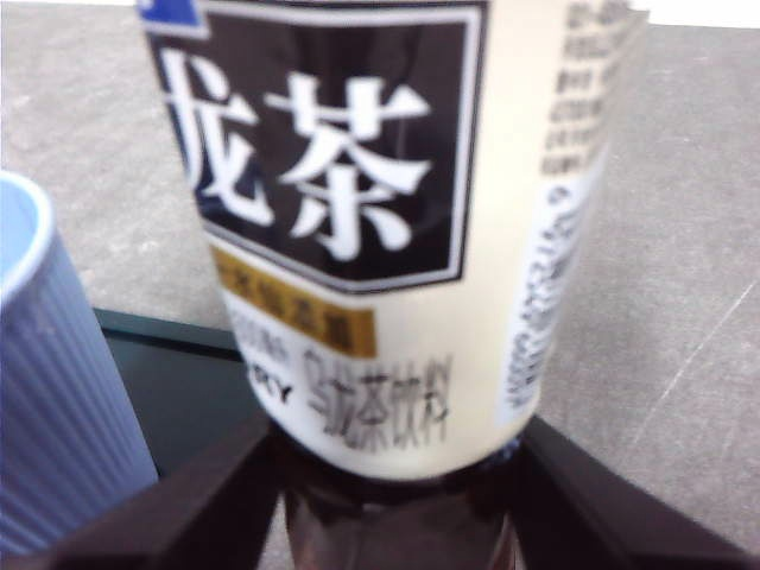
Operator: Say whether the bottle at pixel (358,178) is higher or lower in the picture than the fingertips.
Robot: In the picture, the bottle at pixel (358,178) appears higher than the fingertips.
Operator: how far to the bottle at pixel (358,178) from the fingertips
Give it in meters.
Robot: About 0.082 m from the bottle at pixel (358,178).
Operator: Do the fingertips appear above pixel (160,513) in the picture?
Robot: Yes.
